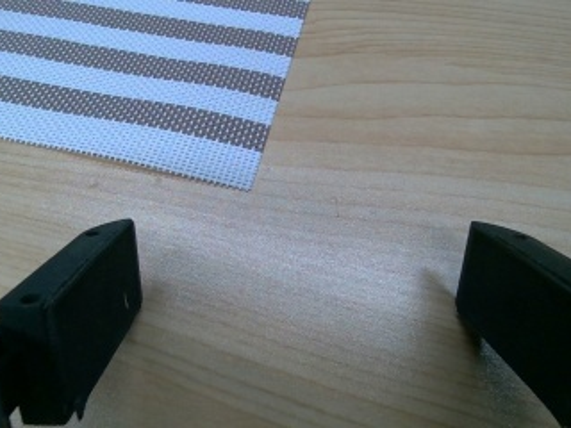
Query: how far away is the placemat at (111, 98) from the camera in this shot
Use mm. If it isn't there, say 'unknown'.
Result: Along the camera's viewing axis, the placemat at (111, 98) is 130 mm out.
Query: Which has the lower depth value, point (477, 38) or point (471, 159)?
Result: In this photo, of point (477, 38) and point (471, 159), the one closer to the camera is point (471, 159).
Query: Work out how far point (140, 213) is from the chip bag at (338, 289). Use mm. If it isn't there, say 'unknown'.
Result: unknown
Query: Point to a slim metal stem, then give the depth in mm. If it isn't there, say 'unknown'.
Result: unknown
